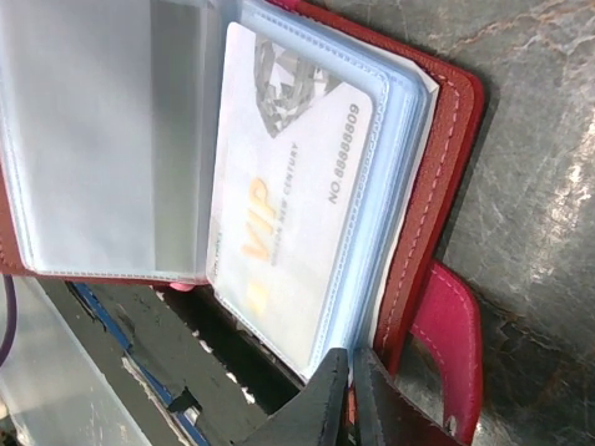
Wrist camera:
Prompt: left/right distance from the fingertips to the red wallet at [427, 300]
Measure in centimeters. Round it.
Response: Roughly 2 centimeters to the right for the red wallet at [427, 300].

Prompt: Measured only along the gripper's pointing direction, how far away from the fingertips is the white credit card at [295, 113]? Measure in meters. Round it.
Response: The white credit card at [295, 113] is 0.04 meters ahead.

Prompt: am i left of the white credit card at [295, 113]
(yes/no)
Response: no

